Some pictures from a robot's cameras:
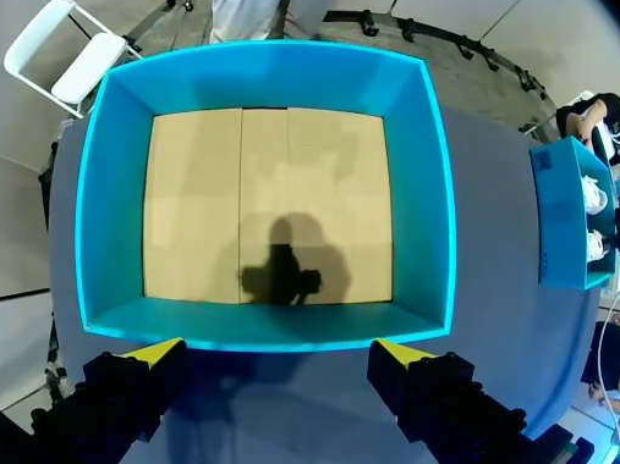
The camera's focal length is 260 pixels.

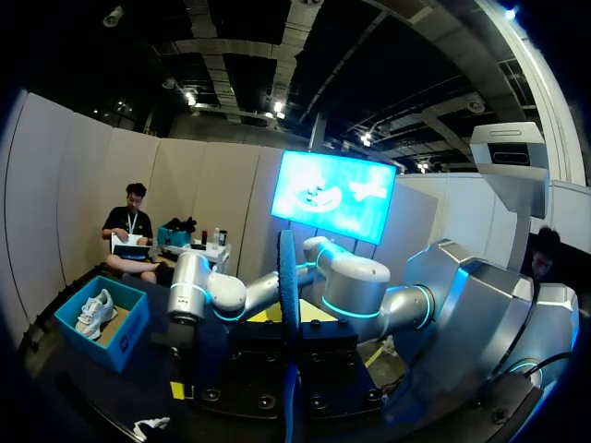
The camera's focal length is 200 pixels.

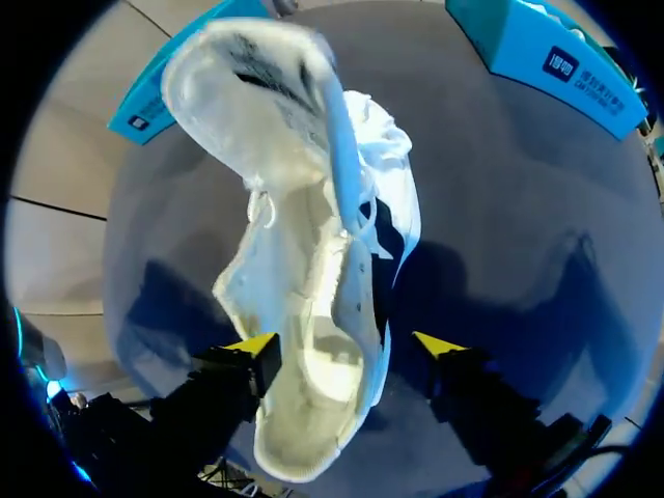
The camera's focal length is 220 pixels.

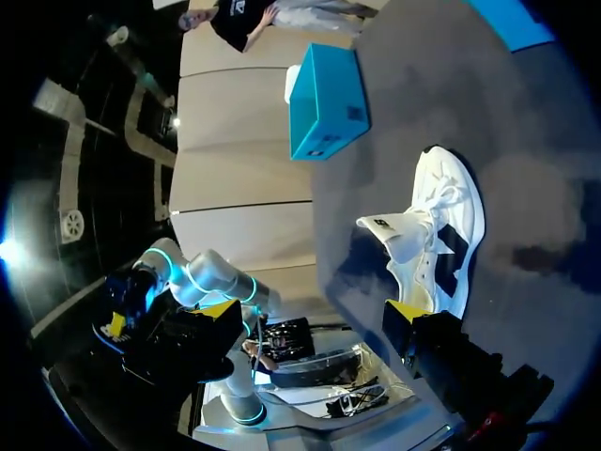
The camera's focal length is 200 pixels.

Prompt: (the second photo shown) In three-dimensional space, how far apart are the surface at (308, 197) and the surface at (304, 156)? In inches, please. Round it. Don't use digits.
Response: Fifteen inches

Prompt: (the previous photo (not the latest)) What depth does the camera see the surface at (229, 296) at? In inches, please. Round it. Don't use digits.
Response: Three inches

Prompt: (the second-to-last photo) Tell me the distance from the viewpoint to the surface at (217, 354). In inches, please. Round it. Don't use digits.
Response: Three inches

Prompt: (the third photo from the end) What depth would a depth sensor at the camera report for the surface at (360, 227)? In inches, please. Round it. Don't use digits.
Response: Sixty inches

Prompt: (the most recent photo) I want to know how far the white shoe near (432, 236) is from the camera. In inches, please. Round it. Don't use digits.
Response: Eight inches

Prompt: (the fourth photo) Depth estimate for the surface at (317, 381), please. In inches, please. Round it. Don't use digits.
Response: Ninety-five inches

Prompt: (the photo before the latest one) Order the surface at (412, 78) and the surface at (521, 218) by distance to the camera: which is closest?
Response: The surface at (521, 218)

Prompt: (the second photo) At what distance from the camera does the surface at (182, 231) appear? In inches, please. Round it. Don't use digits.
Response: Sixty-eight inches

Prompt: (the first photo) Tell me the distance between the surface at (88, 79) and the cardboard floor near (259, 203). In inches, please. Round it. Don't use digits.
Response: Thirty-seven inches

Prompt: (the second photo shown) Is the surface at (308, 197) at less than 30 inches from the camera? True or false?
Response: False

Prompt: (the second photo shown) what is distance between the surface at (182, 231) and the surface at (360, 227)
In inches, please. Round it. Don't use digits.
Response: Sixty-five inches

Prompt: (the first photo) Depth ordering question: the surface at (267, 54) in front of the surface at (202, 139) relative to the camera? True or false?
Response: True

